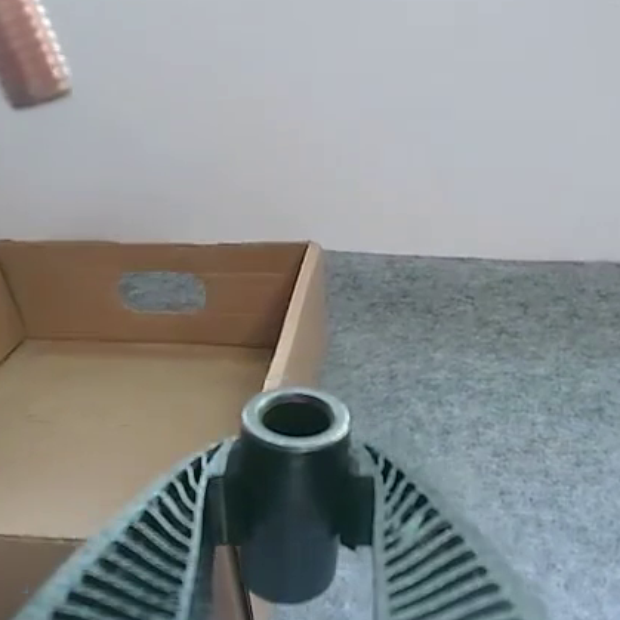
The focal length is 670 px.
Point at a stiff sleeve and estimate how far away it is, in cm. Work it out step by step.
Pixel: (289, 537)
Opposite edges: (297, 388), (297, 602)
Apparent size = 602 - 388 = 214 px
True size ≈ 4.0 cm
Distance = focal length · true size / apparent size = 670 · 4.0 / 214 = 12.5 cm
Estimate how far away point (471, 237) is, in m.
0.441
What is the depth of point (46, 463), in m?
0.313
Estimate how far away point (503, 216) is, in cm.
43.0
